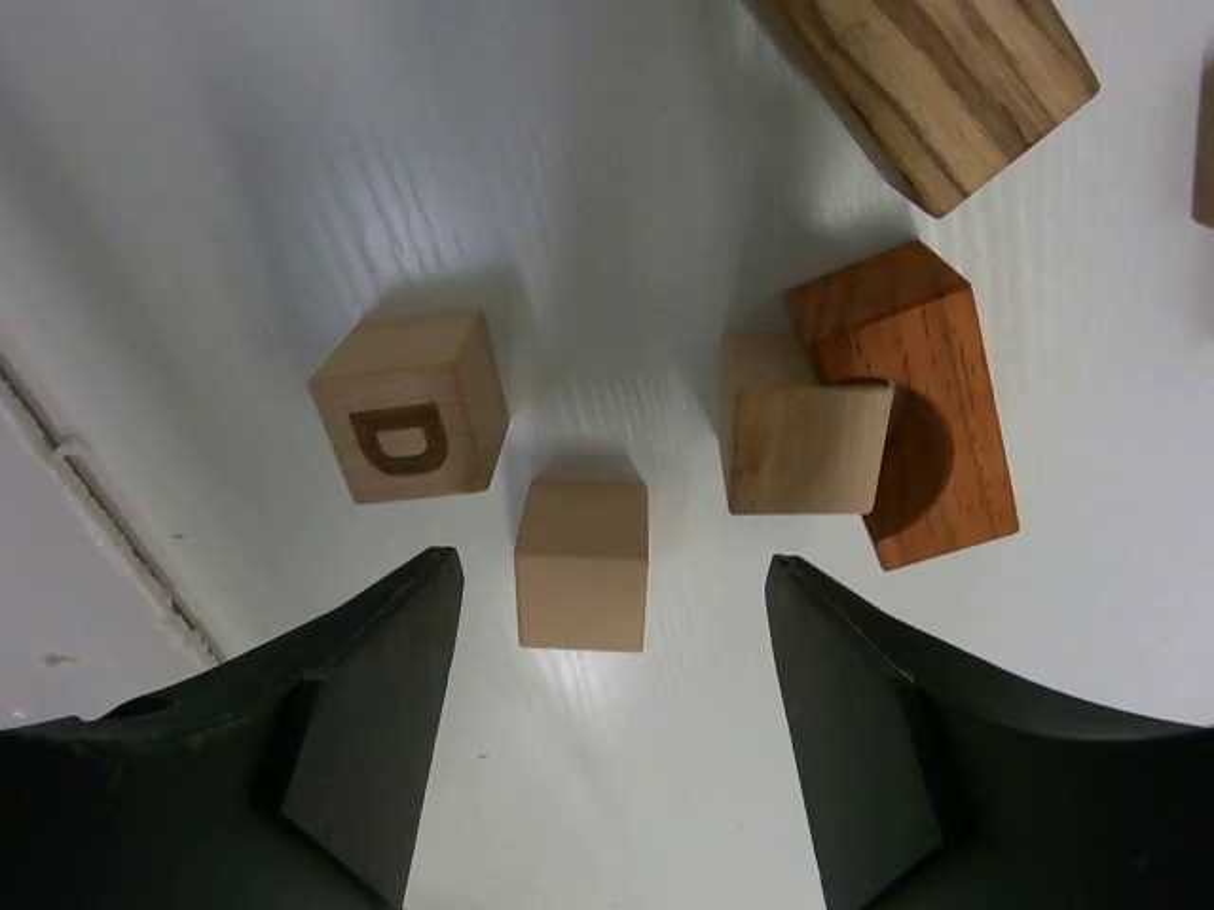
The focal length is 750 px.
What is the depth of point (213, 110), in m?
0.14
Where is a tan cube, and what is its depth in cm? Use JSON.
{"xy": [406, 393], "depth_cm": 14.3}
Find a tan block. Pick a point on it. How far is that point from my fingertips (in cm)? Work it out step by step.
Where the fingertips would meet: pixel (606, 572), depth: about 14.9 cm
Tan block: pixel (803, 440), depth: about 14.6 cm
Ahead = object depth - fingertip depth = 14.6 - 14.9 = -0.3 cm
Right of the fingertips: about 3.8 cm
Down from the fingertips: about -2.6 cm
Straight-line distance = sqrt(ahead^2 + right^2 + down^2) = sqrt((-0.3)^2 + 3.8^2 + (-2.6)^2) = 4.6 cm
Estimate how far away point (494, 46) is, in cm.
13.7
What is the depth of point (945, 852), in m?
0.07
